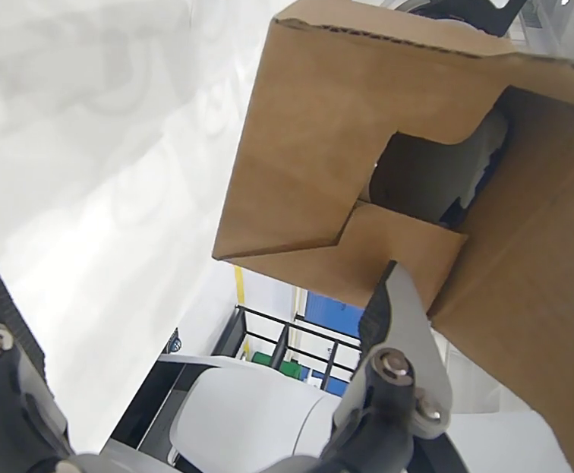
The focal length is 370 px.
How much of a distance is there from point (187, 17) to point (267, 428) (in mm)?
472

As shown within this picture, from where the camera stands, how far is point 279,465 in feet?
0.201

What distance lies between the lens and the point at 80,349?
239 mm

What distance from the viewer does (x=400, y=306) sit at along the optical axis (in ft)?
0.369

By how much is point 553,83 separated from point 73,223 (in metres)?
0.219

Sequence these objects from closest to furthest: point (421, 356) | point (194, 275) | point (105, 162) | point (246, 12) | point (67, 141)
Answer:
point (421, 356)
point (67, 141)
point (105, 162)
point (246, 12)
point (194, 275)

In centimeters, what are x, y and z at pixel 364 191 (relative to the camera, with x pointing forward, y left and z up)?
(12.3, -2.4, 1.4)

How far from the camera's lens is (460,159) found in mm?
126

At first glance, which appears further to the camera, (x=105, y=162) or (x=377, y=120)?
(x=105, y=162)

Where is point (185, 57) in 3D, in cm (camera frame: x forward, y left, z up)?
(28.1, 7.9, 14.3)

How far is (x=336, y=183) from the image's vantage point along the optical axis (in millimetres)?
116

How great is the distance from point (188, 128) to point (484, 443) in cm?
43.9

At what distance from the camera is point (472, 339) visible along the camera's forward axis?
4.83 inches

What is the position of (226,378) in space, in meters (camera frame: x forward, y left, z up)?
(0.560, 0.092, -0.223)

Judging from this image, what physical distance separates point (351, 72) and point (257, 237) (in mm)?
58

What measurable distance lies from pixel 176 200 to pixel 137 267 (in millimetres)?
75

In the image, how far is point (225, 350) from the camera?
8.040 ft

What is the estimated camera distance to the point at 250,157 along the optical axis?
114 mm

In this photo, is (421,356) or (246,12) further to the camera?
(246,12)

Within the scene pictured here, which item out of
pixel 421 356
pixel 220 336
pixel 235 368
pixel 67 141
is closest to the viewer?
pixel 421 356

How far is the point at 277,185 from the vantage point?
118mm

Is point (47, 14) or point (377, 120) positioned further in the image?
point (47, 14)

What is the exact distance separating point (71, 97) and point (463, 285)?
19.9 cm
